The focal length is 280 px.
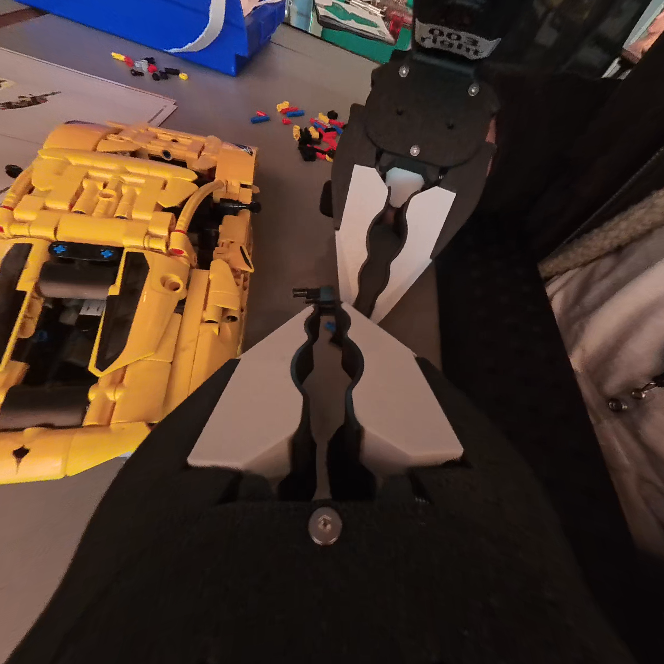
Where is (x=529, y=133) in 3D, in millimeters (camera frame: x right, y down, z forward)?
(161, -161, 227)

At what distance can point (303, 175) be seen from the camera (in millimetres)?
289

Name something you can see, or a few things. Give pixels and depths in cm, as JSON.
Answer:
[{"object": "instruction booklet", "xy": [72, 97], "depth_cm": 26.3}, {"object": "blue box", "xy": [180, 25], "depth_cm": 32.6}, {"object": "yellow lego car", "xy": [108, 287], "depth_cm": 11.1}]

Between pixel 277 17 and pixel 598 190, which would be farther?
pixel 277 17

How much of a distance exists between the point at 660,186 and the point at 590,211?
0.04 meters

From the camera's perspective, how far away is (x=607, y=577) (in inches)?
5.39

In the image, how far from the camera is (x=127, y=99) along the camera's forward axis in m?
0.28

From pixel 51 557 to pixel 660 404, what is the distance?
1.054 feet

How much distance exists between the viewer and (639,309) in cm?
18.9

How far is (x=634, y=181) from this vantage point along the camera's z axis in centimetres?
20.2

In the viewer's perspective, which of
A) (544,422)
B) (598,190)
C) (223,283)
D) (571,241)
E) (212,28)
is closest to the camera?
(223,283)

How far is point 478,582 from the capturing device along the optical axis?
0.142 ft

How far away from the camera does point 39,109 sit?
0.24 meters

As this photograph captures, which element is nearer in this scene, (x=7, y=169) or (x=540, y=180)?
(x=7, y=169)

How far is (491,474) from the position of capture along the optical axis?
0.202 ft

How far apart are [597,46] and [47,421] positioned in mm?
1707

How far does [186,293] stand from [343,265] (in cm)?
9.6

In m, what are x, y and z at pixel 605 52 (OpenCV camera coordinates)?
(1.043, -1.064, 1.062)
